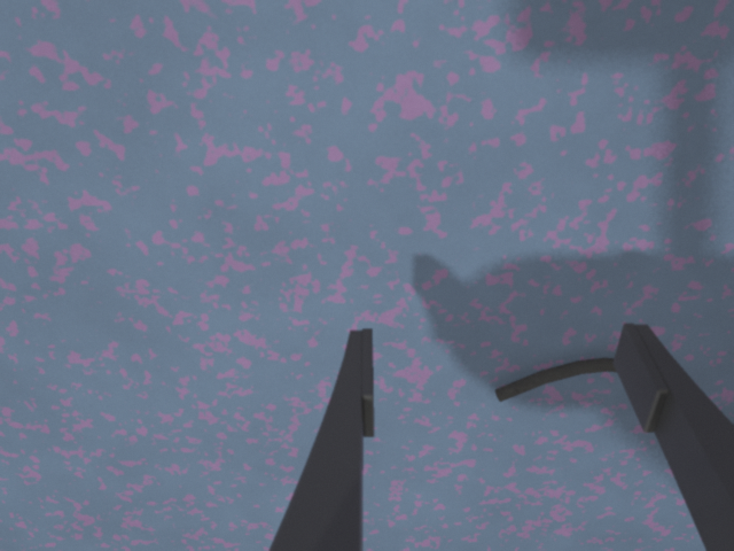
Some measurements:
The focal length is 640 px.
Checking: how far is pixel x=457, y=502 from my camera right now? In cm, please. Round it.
The depth is 28 cm.
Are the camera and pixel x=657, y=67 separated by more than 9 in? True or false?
False
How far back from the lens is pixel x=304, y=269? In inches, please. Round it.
Somewhere near 8 in.
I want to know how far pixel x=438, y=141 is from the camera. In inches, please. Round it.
Estimated at 7 in.
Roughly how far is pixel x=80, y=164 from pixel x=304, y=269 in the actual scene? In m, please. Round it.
0.07 m or so.
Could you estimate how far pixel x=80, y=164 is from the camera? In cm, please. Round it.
Around 19 cm.
